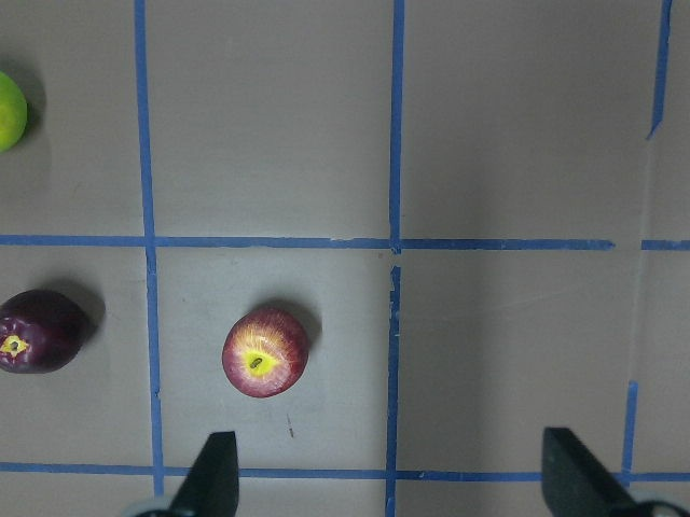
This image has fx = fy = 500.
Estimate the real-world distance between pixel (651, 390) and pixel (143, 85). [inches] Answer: The distance is about 22.8 in.
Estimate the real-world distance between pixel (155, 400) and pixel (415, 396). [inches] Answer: The distance is about 10.4 in.
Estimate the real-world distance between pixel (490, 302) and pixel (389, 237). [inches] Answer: The distance is about 4.6 in.
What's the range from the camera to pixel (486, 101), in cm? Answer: It's roughly 46.8 cm from the lens.
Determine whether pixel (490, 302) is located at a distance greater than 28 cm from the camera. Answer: Yep.
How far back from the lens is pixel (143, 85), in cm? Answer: That's 47.1 cm.
